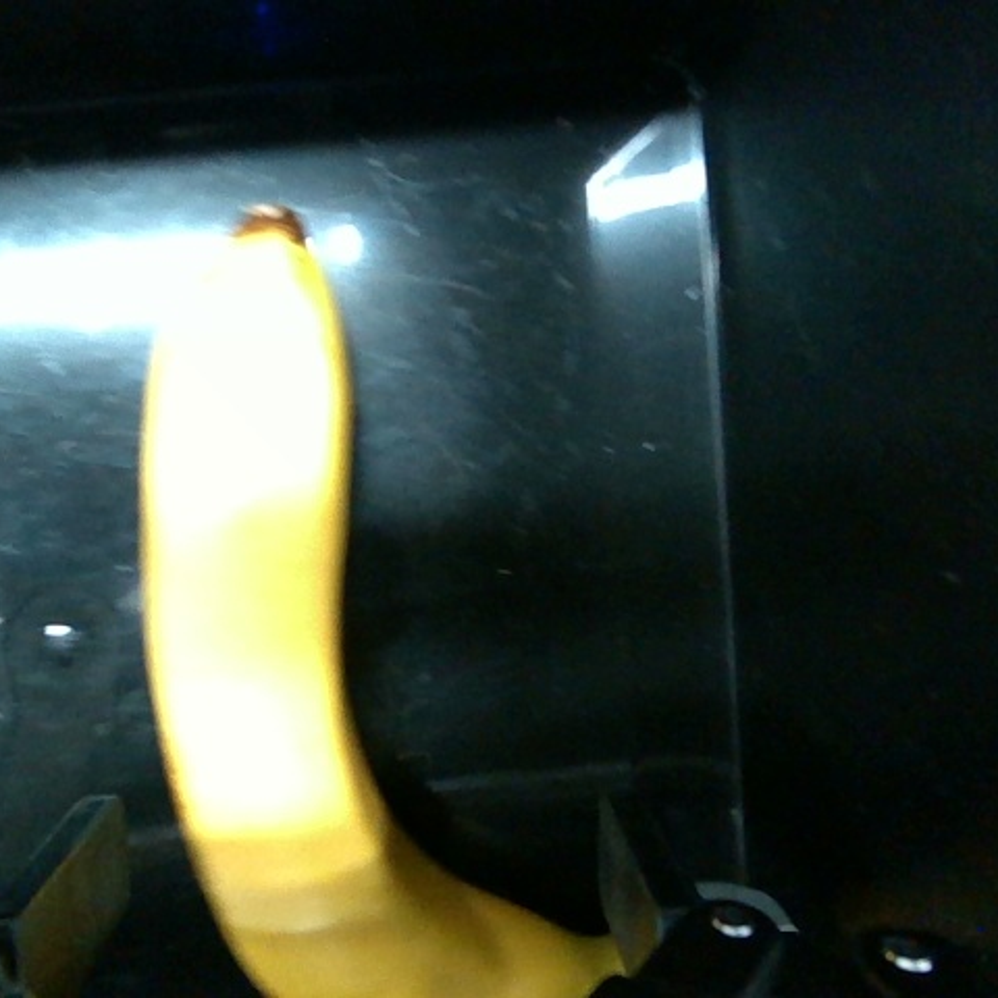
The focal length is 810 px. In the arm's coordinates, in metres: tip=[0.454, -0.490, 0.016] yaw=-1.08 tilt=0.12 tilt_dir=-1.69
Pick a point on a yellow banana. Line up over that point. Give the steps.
Yellow banana: pixel (331, 909)
Where the gripper would land: (367, 812)
Gap right in the image ~ -0.007 m
Gap up in the image ~ -0.010 m
Image right, in the arm's axes = (cos(yaw), sin(yaw)) = (cos(-1.08), sin(-1.08)) = (0.471, -0.882)
Image up, in the arm's axes = (-sin(yaw), cos(yaw)) = (0.882, 0.471)
Move = gap right * image right + gap up * image up = -0.007 * (0.471, -0.882) + (-0.010) * (0.882, 0.471) = (-0.012, 0.001) m
Goal = tip + move = (0.454, -0.490) + (-0.012, 0.001) = (0.442, -0.489) m
Distance to move = sqrt((-0.012)**2 + 0.001**2) = 0.012 m
Lined up before the move (within 0.02 m)? 0.012 < 0.02, so yes
